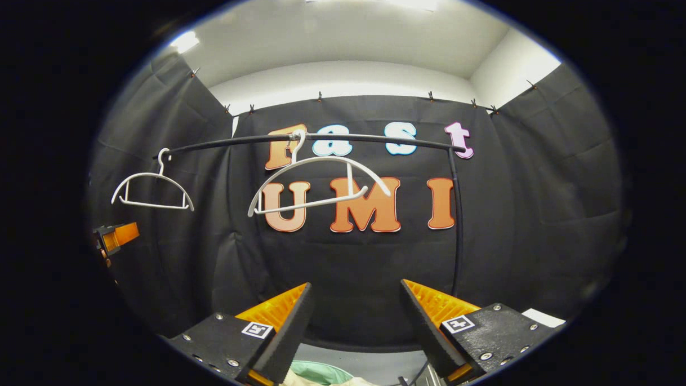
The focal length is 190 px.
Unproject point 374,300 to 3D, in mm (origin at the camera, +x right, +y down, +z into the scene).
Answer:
(180, 708, 871)

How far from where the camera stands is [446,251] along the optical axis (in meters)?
0.866

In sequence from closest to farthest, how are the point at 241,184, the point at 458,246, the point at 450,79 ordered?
the point at 458,246 → the point at 241,184 → the point at 450,79

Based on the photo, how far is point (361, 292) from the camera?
35.04 inches

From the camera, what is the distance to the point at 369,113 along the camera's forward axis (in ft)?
3.606

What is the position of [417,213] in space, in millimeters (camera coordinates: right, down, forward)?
(411, 125, 928)

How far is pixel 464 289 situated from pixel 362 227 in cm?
84.6

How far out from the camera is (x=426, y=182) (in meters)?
0.953

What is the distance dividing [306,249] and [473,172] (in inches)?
46.29

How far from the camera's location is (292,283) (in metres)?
0.954

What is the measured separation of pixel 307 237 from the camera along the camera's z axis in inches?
38.84

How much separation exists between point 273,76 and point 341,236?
2145mm

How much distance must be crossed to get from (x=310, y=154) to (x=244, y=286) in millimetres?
1052

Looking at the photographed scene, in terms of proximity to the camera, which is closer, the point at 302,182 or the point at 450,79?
the point at 302,182

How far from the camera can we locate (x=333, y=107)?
3.714 ft

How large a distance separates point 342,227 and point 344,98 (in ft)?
3.287

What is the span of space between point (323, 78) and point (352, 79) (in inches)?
12.93

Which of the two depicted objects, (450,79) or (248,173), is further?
(450,79)

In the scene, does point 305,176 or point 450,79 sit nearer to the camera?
point 305,176

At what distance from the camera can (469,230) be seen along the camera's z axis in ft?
2.858

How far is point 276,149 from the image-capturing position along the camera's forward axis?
3.591 ft

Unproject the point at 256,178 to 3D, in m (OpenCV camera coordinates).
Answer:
(-0.562, -0.108, 1.076)

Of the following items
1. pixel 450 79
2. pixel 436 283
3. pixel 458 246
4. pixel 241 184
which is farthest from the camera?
pixel 450 79
